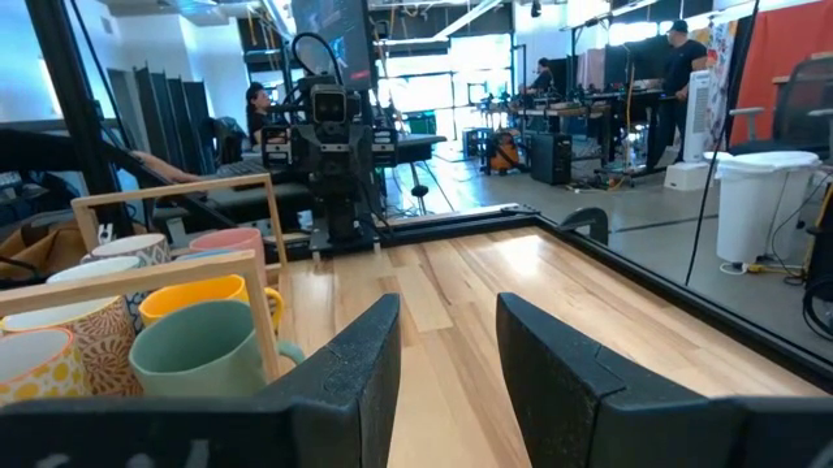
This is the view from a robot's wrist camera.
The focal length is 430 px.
- What planar nudge makes the fingers point straight at the green mug near (x=195, y=352)?
A. 7.4 inches to the right, 6.0 inches down
B. 7.4 inches to the left, 6.0 inches down
C. 7.4 inches to the left, 6.0 inches up
D. 7.4 inches to the right, 6.0 inches up
- B
- Measured only along the gripper's pointing direction, how far away from the fingertips is the green mug near (x=195, y=352)?
A. 7.6 inches
B. 2.7 inches
C. 4.5 inches
D. 12.8 inches
- A
